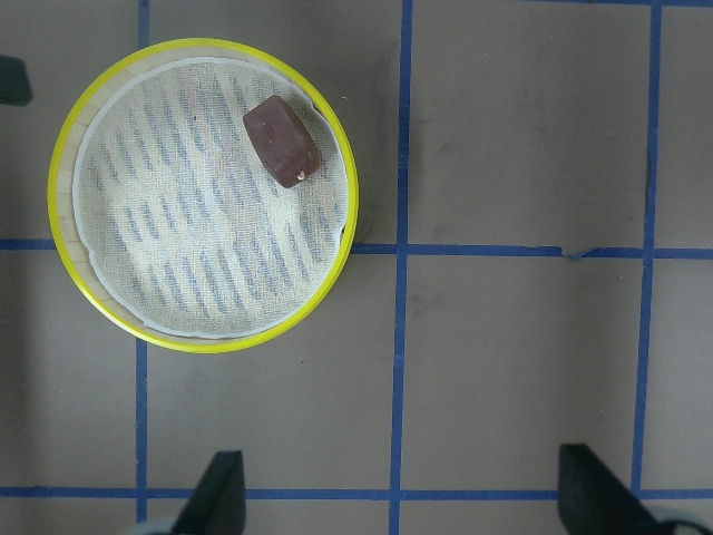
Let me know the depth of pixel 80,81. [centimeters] About 47.3 centimeters.
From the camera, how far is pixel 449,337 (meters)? About 0.494 meters.
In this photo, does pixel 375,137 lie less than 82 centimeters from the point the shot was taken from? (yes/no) Yes.
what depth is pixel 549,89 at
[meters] About 0.482 meters.
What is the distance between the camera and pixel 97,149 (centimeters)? About 39.4 centimeters.
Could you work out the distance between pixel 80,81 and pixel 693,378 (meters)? About 0.644 meters.
